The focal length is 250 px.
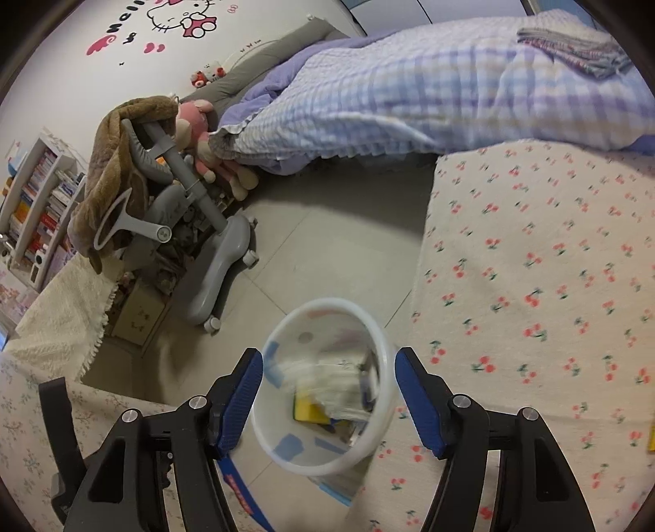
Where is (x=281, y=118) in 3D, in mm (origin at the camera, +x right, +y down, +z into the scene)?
(-163, -572, 698)

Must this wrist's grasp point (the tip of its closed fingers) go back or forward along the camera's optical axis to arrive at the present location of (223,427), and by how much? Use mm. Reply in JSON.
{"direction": "back", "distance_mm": 63}

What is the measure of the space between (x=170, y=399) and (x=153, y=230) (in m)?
0.758

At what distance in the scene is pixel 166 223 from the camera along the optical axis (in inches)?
30.03

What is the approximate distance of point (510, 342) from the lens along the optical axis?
5.78 inches

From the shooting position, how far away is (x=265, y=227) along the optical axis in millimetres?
1159

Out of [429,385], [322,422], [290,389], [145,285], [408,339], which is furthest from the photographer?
[145,285]

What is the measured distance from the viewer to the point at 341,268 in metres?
0.742

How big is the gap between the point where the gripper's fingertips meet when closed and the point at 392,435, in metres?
0.099

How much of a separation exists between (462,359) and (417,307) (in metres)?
0.065

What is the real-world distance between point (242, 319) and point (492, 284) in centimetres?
85.1

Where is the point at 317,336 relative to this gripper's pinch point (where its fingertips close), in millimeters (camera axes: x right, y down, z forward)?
(-16, 26, 196)

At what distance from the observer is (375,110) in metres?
0.421

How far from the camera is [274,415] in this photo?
10.95 inches

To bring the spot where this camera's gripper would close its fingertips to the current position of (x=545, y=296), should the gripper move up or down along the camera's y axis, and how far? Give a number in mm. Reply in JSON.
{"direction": "up", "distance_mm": 31}

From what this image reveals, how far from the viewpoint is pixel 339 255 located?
0.778 meters

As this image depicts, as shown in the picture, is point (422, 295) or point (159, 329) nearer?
point (422, 295)

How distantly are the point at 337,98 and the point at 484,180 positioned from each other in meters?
0.449

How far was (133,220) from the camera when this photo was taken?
62.6cm

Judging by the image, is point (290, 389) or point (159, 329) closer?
point (290, 389)

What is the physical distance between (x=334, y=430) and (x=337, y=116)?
0.637m

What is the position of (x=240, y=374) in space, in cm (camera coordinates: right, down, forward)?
(-3.5, 3.3, 9.0)

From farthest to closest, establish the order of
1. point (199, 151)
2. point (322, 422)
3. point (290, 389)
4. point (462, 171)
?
point (199, 151) > point (290, 389) > point (322, 422) > point (462, 171)

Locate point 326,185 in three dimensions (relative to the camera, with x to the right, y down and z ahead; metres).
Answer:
(-0.014, -0.454, 1.049)

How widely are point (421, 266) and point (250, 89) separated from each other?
1.450 m

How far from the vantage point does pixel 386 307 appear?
0.598 meters

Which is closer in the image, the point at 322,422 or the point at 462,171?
the point at 462,171
